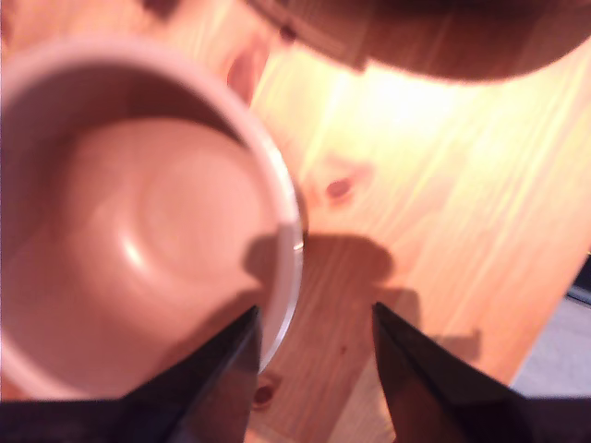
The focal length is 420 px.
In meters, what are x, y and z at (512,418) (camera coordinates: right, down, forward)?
(0.028, 0.026, 0.055)

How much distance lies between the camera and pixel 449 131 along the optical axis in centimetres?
20.7

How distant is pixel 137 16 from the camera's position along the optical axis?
0.215m

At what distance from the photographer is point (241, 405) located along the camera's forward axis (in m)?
0.107

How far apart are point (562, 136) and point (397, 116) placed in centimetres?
7.7

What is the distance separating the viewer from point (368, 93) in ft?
0.685

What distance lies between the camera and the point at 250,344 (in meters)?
0.112

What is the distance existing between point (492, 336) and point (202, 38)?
219 mm

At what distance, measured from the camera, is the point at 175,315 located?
0.227 m

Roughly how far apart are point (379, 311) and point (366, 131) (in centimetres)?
11.5

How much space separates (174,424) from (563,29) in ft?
0.729

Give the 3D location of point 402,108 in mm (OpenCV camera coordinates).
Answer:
(51, -56, 208)

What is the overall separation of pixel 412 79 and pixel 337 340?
0.145m

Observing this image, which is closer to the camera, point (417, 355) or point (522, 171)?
point (417, 355)

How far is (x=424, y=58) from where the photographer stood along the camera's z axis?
203 millimetres

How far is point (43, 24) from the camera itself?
223mm

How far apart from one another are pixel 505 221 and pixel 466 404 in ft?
0.539

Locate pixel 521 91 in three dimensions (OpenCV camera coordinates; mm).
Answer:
(105, -61, 199)

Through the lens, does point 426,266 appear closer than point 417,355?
No

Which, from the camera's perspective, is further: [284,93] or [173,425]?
[284,93]

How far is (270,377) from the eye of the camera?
0.809ft
